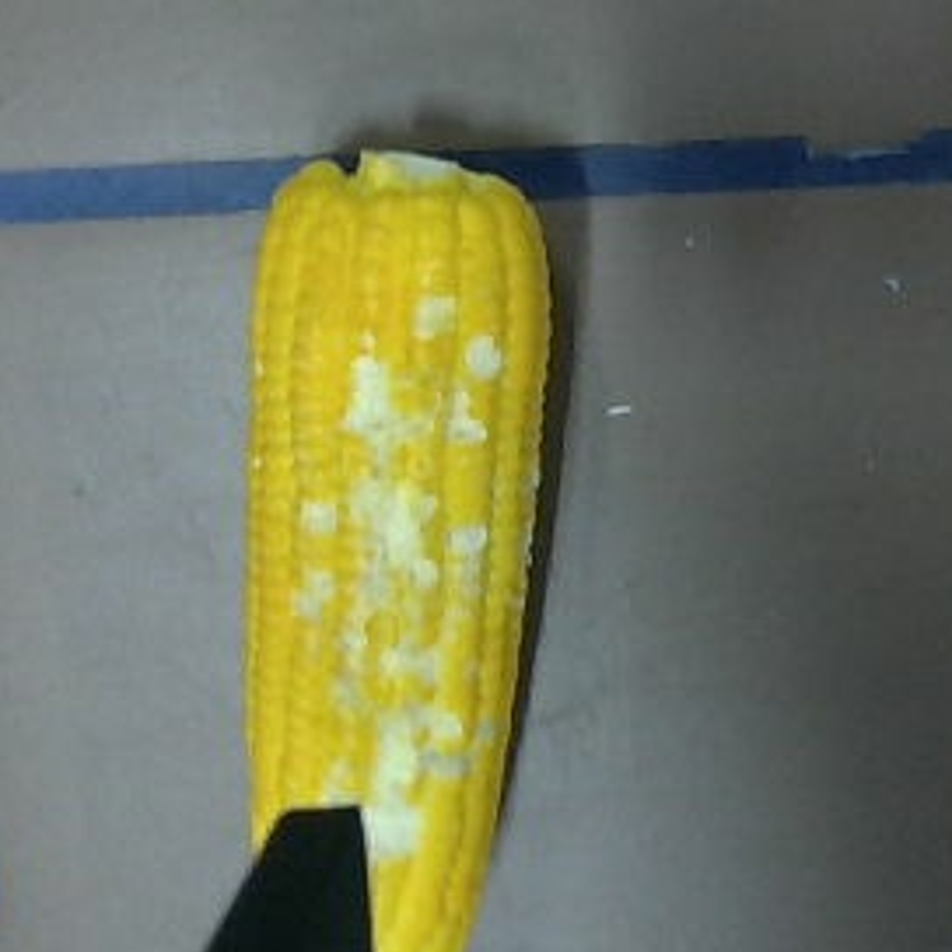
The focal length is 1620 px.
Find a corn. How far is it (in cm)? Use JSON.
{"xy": [407, 603], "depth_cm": 27.0}
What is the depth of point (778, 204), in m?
0.31
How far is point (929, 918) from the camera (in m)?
0.34
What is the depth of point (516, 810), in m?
0.33
